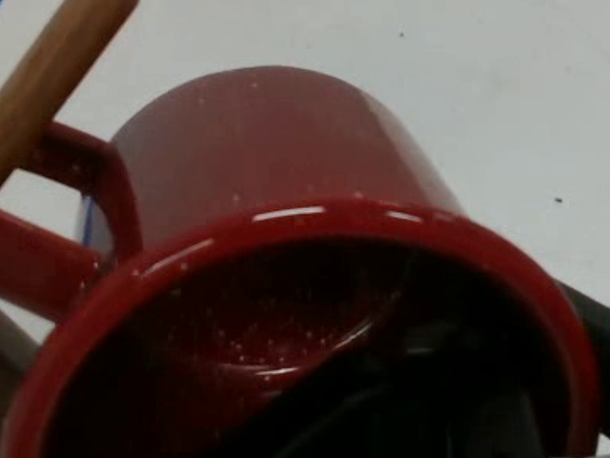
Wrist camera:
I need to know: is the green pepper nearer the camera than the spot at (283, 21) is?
Can't see any green pepper
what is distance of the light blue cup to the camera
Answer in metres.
Not in the image
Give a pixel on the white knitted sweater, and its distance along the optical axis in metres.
White knitted sweater not found
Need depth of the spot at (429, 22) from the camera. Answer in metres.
Roughly 0.512 m
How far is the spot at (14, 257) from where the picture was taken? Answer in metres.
Roughly 0.148 m
